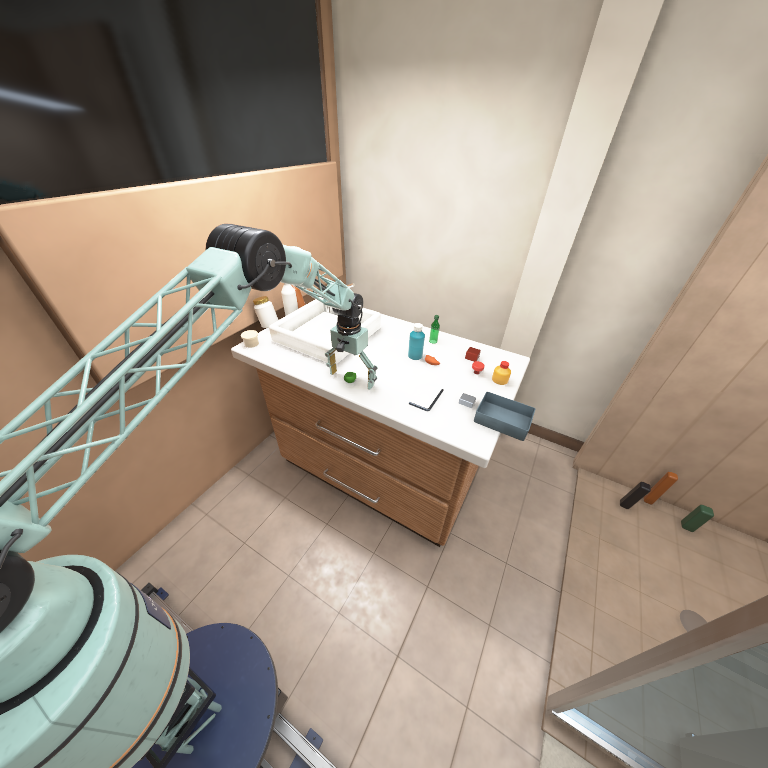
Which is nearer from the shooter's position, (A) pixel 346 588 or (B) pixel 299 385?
(B) pixel 299 385

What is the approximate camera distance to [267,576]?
5.128ft

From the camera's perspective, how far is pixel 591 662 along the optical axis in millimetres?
1320

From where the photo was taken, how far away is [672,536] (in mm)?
1731

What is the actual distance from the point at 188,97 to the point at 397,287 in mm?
1382

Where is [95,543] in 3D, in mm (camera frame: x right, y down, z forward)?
(-1278, 707, 1439)

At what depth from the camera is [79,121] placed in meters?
0.920

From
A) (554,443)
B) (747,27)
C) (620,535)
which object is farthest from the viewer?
(554,443)

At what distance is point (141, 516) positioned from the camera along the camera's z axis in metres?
1.593

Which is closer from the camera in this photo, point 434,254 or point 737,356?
point 737,356

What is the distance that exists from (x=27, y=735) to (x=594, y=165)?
2.037m

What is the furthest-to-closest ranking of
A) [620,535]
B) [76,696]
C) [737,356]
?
[620,535] > [737,356] > [76,696]

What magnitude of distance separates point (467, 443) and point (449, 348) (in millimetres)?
581

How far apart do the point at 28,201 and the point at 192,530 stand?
1.529 metres

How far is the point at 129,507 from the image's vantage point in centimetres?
152.2

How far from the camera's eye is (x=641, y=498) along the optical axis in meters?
1.749

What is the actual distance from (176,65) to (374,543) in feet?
6.820

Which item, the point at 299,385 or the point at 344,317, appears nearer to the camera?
the point at 344,317

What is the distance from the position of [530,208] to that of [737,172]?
0.714 metres

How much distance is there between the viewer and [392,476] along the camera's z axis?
4.915 feet

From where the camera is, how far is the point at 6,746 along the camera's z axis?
0.420 metres

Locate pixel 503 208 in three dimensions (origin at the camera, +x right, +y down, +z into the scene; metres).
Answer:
(0.608, -0.892, 1.652)

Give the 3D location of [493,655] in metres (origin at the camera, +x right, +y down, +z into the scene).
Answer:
(0.456, 1.130, 1.352)
